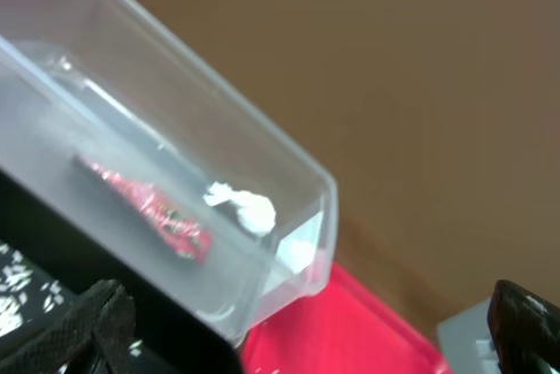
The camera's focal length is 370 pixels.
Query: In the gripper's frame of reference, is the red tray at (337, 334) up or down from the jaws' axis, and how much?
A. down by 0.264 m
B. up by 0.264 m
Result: A
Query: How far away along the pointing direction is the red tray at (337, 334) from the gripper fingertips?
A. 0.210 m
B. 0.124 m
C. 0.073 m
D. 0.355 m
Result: A
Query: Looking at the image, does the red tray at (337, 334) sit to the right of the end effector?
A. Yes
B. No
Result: A
